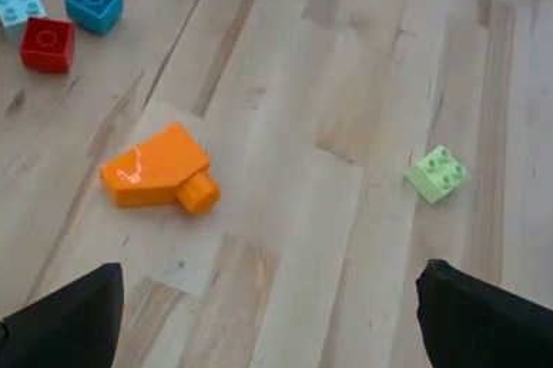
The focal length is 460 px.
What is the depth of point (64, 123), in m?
0.330
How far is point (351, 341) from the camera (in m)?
0.308
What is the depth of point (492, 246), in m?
0.356
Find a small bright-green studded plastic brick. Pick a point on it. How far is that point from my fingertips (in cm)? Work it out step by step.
Where the fingertips would meet: pixel (267, 280), depth ~ 11.0 cm
Small bright-green studded plastic brick: pixel (438, 174), depth ~ 34.8 cm
Ahead = object depth - fingertip depth = 34.8 - 11.0 = 23.8 cm
Right of the fingertips ~ 15.1 cm
Down from the fingertips ~ -3.8 cm
Total distance = sqrt(ahead**2 + right**2 + down**2) = sqrt(23.8**2 + 15.1**2 + (-3.8)**2) = 28.4 cm
